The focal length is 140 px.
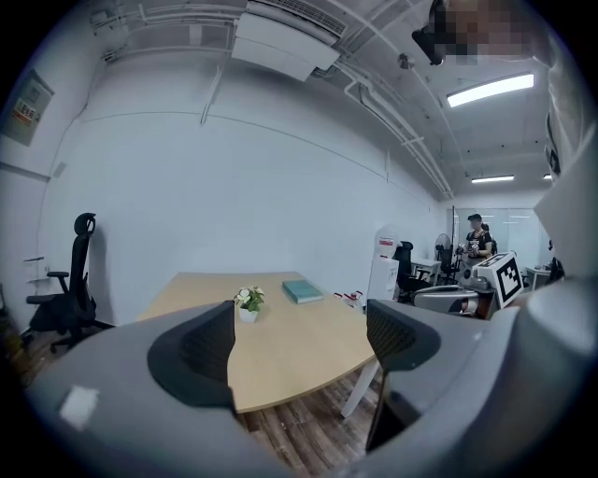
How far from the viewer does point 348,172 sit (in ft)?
5.27

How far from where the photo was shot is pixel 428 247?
3.30 meters

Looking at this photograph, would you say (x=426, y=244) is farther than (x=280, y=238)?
Yes

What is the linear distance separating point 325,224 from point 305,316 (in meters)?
1.06

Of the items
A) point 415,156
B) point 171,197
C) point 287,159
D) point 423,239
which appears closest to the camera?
point 171,197

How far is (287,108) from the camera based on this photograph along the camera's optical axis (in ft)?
3.89

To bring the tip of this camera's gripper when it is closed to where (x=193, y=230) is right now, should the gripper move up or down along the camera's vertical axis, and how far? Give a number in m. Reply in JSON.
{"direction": "up", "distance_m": 0.115}

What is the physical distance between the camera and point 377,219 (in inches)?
76.16

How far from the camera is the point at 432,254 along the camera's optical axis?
141.09 inches

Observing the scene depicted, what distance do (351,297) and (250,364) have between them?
1.34m

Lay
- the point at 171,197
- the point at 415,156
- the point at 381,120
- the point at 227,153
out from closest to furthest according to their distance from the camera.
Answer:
the point at 171,197
the point at 227,153
the point at 381,120
the point at 415,156

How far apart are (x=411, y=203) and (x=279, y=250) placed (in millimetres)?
2949

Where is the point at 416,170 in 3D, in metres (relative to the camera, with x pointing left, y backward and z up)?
(-2.770, -2.645, 1.631)

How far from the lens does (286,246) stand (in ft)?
4.32

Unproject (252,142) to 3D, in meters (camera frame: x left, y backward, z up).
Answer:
(0.429, -1.085, 0.856)

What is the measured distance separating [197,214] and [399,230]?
115.78 inches

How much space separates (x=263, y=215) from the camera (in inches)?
46.97

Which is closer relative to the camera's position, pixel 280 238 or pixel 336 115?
pixel 280 238

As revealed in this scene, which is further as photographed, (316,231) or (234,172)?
(316,231)

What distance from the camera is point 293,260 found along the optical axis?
4.472 ft

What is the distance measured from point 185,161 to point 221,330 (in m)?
1.35

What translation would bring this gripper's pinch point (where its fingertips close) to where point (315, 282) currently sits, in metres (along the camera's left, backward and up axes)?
(-0.151, -1.396, -0.435)

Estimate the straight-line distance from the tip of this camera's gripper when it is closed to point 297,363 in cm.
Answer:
38.2

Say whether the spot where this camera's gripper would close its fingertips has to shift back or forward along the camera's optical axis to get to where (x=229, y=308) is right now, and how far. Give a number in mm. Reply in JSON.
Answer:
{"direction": "back", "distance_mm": 35}

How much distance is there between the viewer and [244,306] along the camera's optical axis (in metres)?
0.49

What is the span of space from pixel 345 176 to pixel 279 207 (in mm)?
924

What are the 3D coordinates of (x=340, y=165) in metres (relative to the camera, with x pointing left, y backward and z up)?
(-0.473, -1.543, 0.864)
